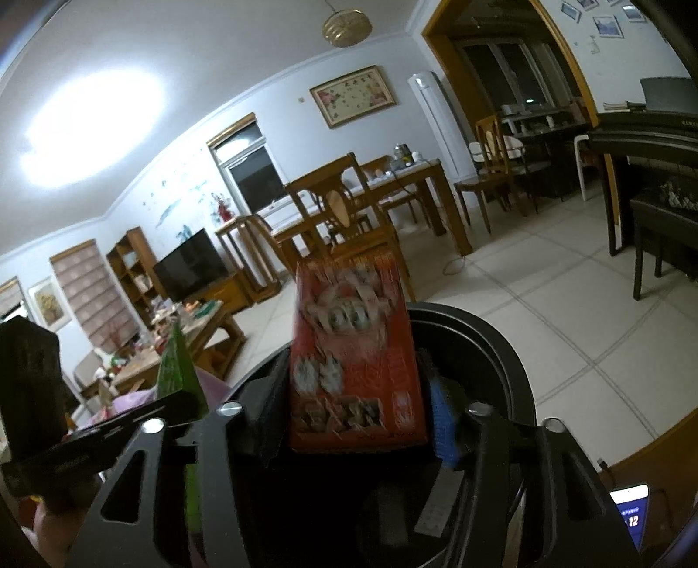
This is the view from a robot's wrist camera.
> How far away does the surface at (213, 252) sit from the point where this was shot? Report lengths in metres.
Roughly 3.251 m
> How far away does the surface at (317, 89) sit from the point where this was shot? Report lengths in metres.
Roughly 2.828 m
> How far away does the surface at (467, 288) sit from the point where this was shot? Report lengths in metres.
Roughly 1.600 m
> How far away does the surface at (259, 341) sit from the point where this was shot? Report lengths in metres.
Roughly 2.308 m
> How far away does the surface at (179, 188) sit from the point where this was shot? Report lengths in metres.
Roughly 3.208 m
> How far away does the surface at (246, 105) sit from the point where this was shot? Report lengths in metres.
Roughly 2.837 m
